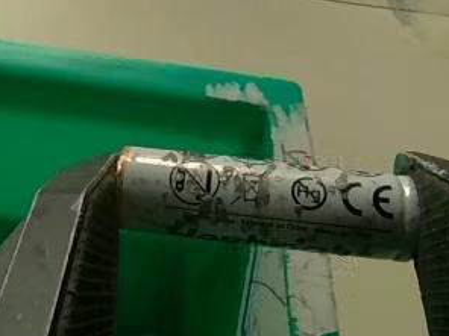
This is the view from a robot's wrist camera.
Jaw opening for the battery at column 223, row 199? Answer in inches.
Approximately 0.5 inches.
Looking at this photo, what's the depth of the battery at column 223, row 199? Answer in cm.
Approximately 9.4 centimeters.
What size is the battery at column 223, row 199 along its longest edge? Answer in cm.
Approximately 4.6 centimeters.
